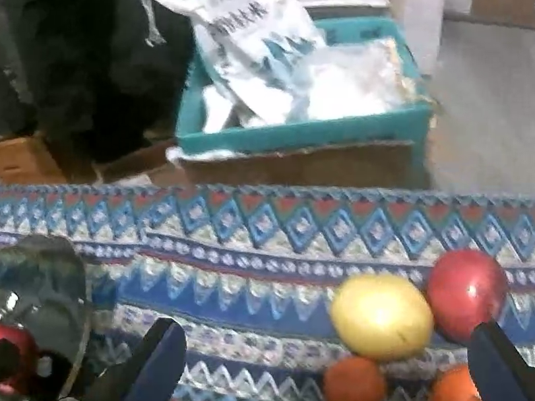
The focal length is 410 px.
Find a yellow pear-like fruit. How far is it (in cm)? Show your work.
Position in the image: (381, 314)
Endpoints: (330, 317), (433, 317)
Size in the image = 433 - 330 = 103 px
Actual size ~ 7.6 cm
Depth = focal length * actual size / size in the image = 410 * 7.6 / 103 = 30.3 cm
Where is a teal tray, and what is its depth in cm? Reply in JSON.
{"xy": [407, 124], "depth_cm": 52.8}
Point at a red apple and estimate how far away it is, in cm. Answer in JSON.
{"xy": [466, 285], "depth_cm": 28.3}
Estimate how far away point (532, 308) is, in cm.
33.0
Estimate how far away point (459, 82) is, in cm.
116.8
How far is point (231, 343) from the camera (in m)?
0.321
